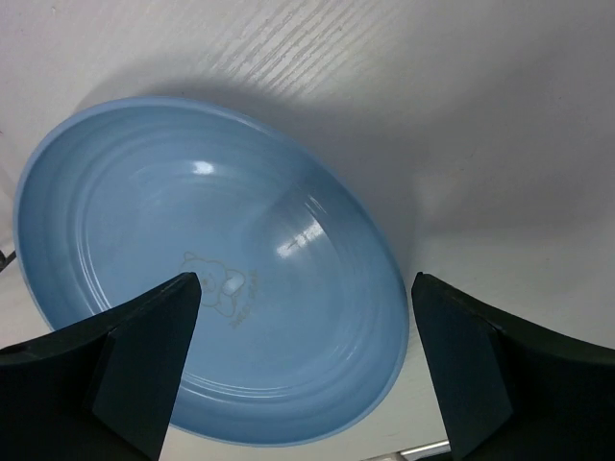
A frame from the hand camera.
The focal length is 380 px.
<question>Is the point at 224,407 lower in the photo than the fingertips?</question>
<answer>yes</answer>
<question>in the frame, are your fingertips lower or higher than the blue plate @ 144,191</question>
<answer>lower</answer>
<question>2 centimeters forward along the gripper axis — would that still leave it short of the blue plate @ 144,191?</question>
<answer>yes</answer>
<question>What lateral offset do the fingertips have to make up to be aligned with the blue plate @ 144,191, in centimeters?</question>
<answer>left: 8</answer>
